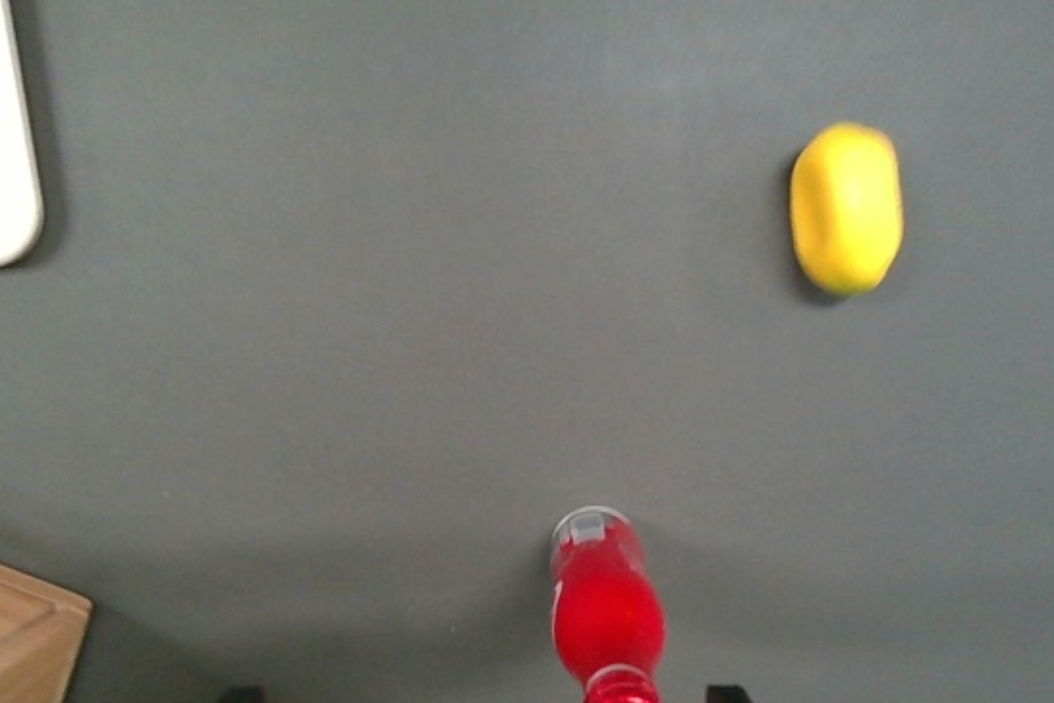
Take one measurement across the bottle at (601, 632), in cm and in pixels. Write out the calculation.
True span ≈ 4.5 cm
Opposite edges: (552, 634), (664, 630)
Span in pixels = √((664 − 552)² + (634 − 630)²) = 112 px
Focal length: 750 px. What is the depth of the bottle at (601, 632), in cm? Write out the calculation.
Depth = focal length × true span ÷ span in pixels = 750 × 4.5 ÷ 112 = 30.1 cm
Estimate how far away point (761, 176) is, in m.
0.39
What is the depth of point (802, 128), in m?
0.39
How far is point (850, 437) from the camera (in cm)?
42.3
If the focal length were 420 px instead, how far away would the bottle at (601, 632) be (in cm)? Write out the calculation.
Depth = focal length × true span ÷ span in pixels = 420 × 4.5 ÷ 112 = 16.9 cm
